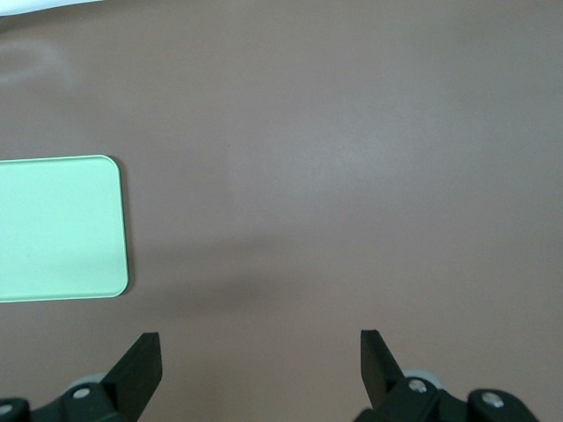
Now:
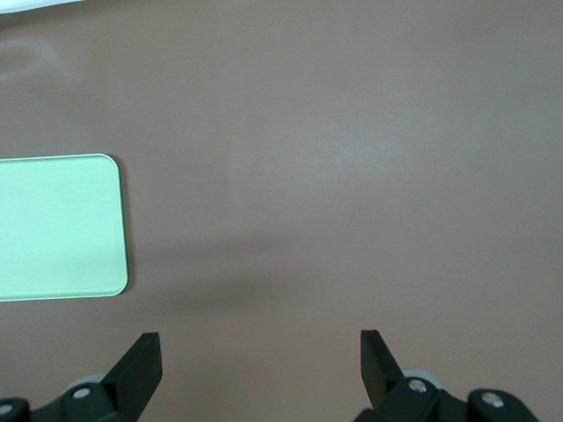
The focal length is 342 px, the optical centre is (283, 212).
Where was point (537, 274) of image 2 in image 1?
[536, 276]
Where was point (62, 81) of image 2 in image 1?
[63, 83]
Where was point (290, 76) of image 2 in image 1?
[290, 78]
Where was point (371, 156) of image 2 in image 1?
[371, 158]
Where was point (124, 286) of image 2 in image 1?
[124, 287]
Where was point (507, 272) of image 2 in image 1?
[506, 273]
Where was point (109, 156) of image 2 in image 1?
[110, 157]
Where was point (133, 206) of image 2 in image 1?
[133, 207]
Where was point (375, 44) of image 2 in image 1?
[374, 46]
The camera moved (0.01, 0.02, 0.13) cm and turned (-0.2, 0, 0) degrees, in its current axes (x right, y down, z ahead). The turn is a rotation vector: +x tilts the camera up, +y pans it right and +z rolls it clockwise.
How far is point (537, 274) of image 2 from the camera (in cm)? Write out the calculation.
Match in image 1: (536, 276)
Lens distortion: small
Without the rotation = (536, 276) rotated by (0.2, 0, 0) degrees = (536, 275)
Shift in x = 536 - 537 = -1 px, too small to triangulate
Depth by eye ~ 62.6 cm
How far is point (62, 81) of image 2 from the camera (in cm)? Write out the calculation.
Match in image 1: (63, 83)
Lens distortion: small
Without the rotation = (63, 83) rotated by (0.2, 0, 0) degrees = (63, 82)
Shift in x = 63 - 62 = 1 px, too small to triangulate
Depth by eye ~ 62.1 cm
